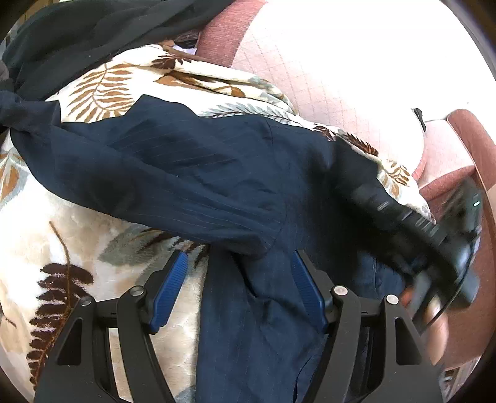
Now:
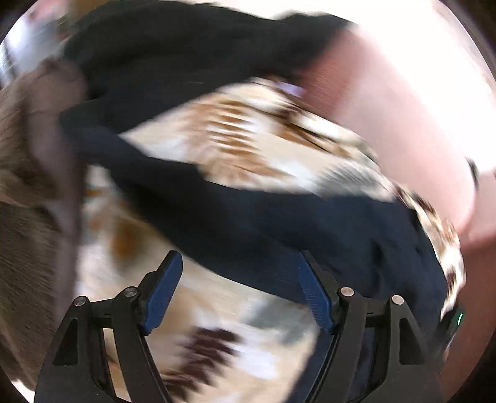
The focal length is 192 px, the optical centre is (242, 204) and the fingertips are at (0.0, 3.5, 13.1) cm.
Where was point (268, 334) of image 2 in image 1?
[126, 273]
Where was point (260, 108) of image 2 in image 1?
[142, 64]
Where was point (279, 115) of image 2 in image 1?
[161, 67]
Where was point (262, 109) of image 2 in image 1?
[144, 65]
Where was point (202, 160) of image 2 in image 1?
[79, 111]
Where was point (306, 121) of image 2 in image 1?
[188, 66]
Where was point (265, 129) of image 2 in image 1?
[143, 80]
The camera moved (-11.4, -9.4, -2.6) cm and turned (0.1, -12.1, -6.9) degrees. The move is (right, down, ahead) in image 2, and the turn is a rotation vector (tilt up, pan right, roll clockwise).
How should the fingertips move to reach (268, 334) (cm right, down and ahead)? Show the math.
Match in image 1: (126, 273)
Lens distortion: too large to triangulate
Depth ≈ 18.4 cm
Right of the camera ≈ 3.1 cm
Down from the camera ≈ 15.3 cm
Offset = (right, down, depth) - fingertips = (3.1, 15.3, 18.4) - (0.0, 3.5, 13.1) = (3.1, 11.8, 5.3) cm
Would the fingertips close on that exact spot? no
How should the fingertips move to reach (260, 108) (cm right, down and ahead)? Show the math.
Match in image 1: (142, 64)
Lens distortion: too large to triangulate
Depth ≈ 27.2 cm
Right of the camera ≈ 2.9 cm
Down from the camera ≈ -15.1 cm
Offset = (right, down, depth) - fingertips = (2.9, -15.1, 27.2) - (0.0, 3.5, 13.1) = (2.9, -18.6, 14.1) cm
Would the fingertips close on that exact spot? no
